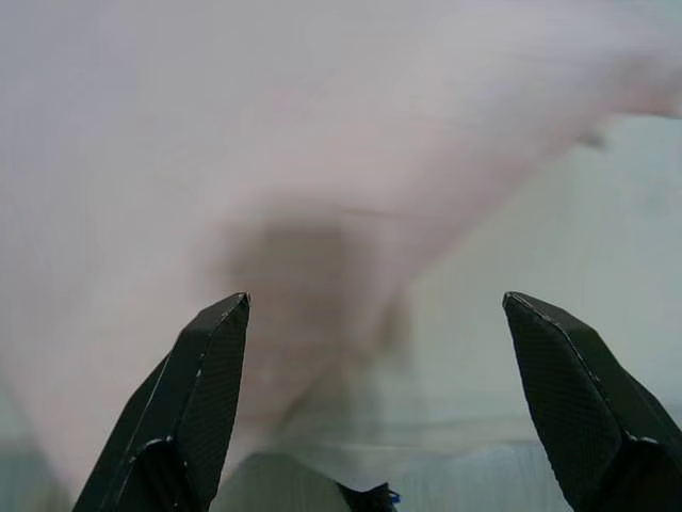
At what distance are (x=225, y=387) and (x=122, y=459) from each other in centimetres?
2.6

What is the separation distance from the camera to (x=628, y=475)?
0.07 metres

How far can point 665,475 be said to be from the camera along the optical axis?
6.5 centimetres

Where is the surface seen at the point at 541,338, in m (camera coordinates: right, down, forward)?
(0.043, 0.019, 0.092)

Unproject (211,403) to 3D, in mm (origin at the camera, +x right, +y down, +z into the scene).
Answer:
(-24, 29, 81)

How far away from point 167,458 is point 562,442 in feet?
0.23

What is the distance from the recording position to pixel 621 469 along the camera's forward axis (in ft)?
0.22

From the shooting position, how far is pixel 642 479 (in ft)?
0.22

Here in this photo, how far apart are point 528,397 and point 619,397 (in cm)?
3.0

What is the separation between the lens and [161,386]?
0.246 feet

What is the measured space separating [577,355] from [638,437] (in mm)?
18

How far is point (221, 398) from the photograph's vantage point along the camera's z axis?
0.281 ft

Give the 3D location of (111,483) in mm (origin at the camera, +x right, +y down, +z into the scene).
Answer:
(-33, 33, 62)

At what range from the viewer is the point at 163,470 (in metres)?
0.07

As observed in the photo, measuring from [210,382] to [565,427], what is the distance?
6.8cm

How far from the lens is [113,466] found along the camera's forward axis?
0.06 metres

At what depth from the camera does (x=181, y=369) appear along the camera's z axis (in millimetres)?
78
